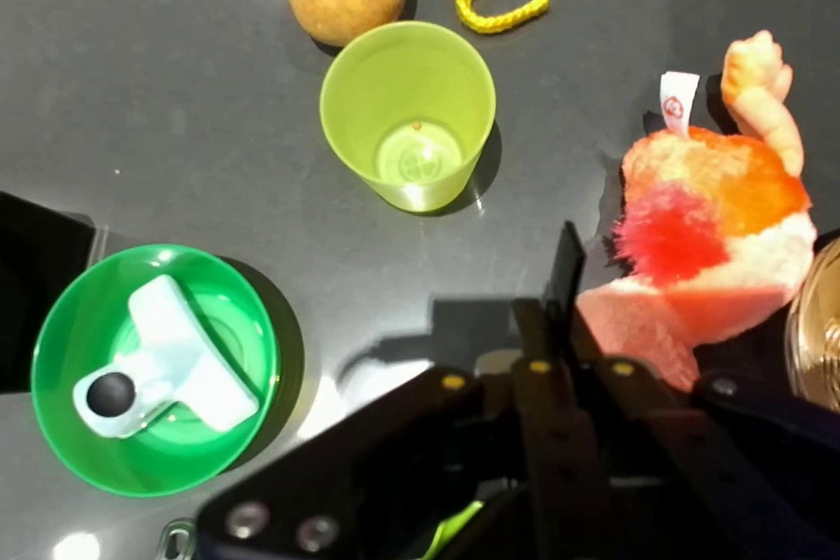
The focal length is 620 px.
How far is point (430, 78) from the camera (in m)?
0.31
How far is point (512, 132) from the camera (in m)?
0.35
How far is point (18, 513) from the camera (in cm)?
34.0
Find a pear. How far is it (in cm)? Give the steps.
Location: (349, 2)
Edge pixels: (292, 12), (403, 12)
Size in pixels = 403 - 292 = 111 px
Physical size ≈ 6.1 cm
Distance from the camera = focal length · physical size / size in pixels = 620 · 6.1 / 111 = 34.1 cm
